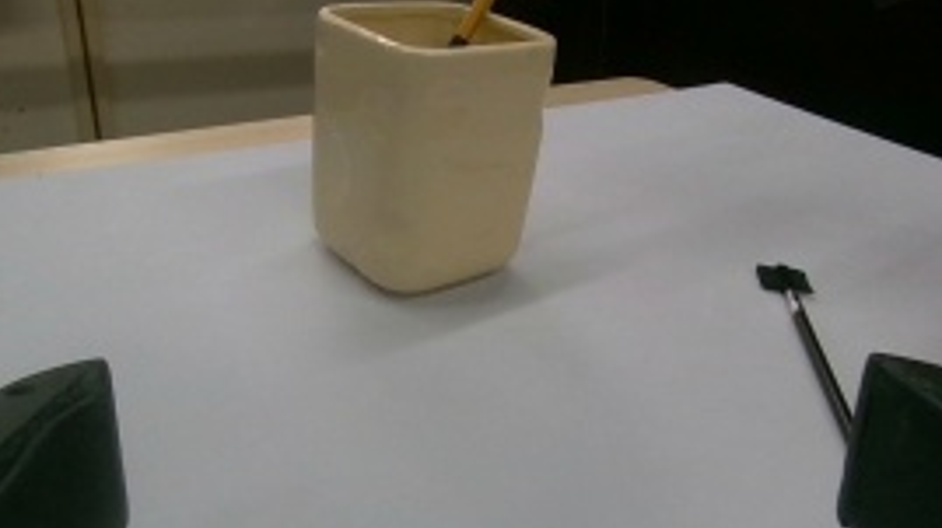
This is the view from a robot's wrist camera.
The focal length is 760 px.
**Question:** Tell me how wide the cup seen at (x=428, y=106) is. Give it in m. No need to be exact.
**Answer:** 0.10

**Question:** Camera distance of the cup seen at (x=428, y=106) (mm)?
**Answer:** 288

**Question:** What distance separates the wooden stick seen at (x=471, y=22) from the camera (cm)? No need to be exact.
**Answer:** 34

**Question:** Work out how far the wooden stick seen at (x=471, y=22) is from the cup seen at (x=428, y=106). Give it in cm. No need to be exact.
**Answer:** 8

